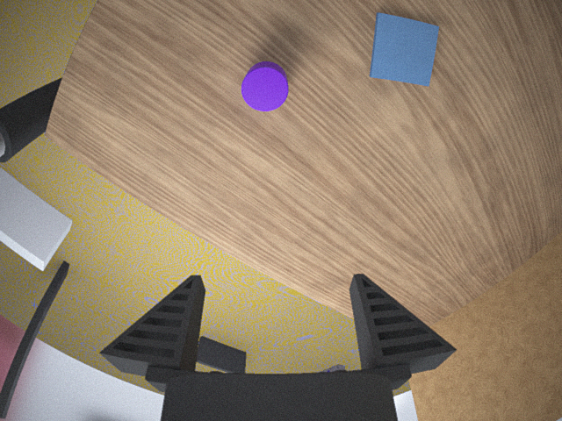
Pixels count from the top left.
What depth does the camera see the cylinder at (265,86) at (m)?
approx. 0.27 meters
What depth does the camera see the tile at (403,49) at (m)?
approx. 0.27 meters
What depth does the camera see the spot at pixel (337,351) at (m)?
approx. 2.37 meters
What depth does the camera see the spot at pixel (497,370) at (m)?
approx. 0.45 meters
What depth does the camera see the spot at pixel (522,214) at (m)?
approx. 0.43 meters
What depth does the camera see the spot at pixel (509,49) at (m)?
approx. 0.25 meters
